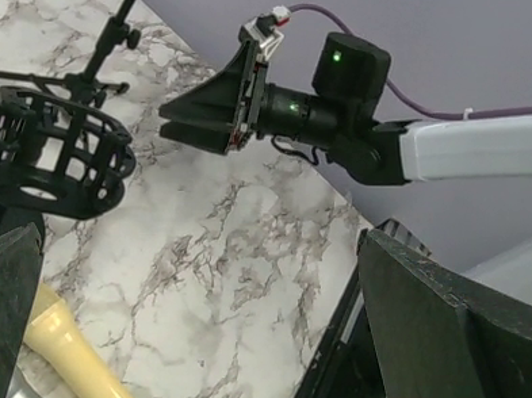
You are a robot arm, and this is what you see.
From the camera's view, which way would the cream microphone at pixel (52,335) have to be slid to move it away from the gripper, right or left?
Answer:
Left.
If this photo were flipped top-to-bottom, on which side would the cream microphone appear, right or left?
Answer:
Left.
